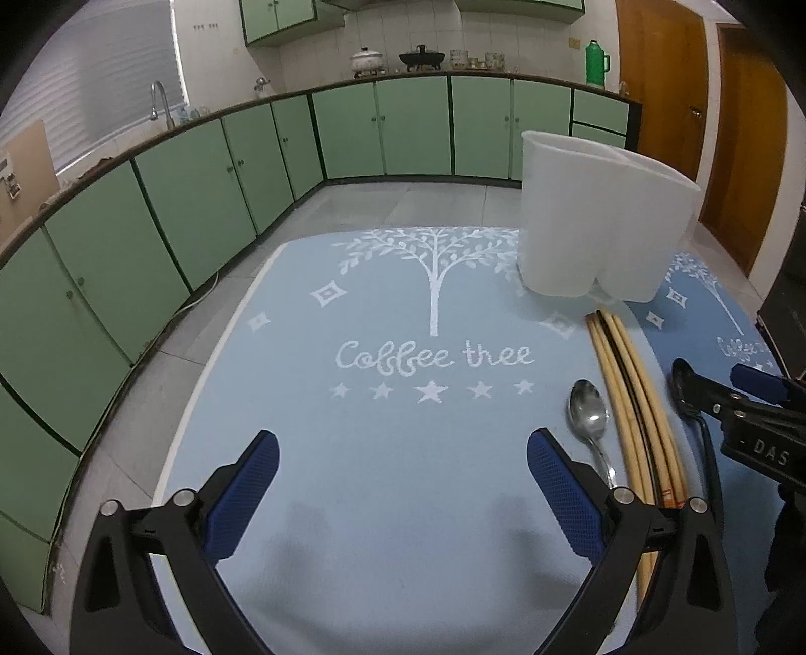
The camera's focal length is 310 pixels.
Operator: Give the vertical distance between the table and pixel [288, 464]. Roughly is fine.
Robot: 0 centimeters
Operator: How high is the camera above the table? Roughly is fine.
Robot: 16 centimeters
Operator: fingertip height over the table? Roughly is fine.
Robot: 4 centimeters
